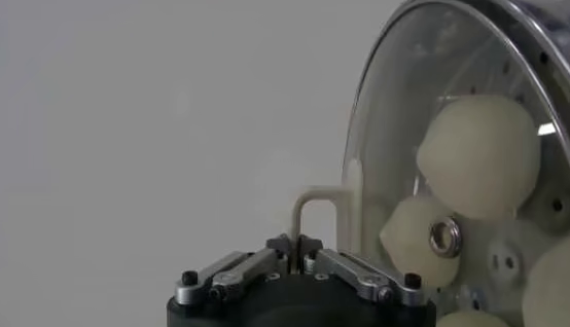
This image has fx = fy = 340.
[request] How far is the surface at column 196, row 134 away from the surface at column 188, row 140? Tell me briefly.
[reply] approx 0.016 meters
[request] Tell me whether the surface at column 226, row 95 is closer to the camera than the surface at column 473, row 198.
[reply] no
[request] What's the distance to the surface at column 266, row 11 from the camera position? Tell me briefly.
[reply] About 0.590 meters from the camera.
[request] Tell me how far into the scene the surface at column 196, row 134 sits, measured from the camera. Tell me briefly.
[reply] Roughly 0.555 meters from the viewpoint.
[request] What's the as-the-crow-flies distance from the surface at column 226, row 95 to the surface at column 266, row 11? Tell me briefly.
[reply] About 0.166 meters, straight-line.
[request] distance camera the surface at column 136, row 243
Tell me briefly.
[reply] Approximately 0.532 meters.
